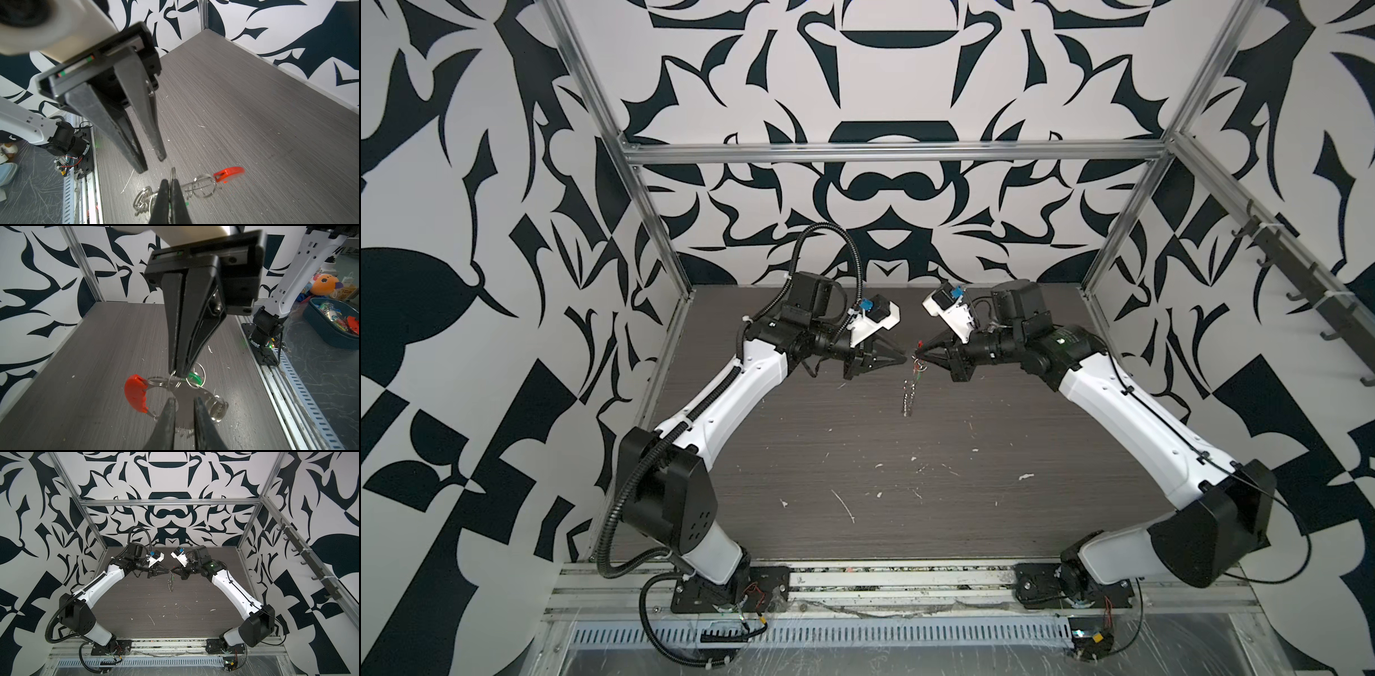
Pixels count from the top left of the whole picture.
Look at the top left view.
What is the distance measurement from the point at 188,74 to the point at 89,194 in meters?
0.545

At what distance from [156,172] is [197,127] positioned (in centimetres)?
18.2

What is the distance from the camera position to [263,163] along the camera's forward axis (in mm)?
331

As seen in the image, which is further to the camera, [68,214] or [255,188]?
[68,214]

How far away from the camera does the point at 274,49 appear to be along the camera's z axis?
0.481 meters

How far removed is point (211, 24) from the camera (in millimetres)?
693

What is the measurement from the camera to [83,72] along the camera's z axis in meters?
0.091

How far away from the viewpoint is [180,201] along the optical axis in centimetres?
6.9

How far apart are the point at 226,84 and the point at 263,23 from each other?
23.6 cm

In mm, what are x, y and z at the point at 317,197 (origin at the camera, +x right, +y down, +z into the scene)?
(289, 168, 283)

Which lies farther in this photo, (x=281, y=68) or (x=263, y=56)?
(x=263, y=56)

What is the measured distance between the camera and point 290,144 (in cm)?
34.0

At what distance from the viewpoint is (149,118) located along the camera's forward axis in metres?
0.097

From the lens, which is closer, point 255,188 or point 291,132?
point 255,188

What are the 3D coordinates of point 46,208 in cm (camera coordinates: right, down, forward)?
(-44.1, 30.0, 38.0)

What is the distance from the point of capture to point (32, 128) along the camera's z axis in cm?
29.4

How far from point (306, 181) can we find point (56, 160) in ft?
2.622

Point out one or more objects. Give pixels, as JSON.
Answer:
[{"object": "green key tag", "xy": [187, 203]}, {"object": "red-orange segment", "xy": [229, 172]}]
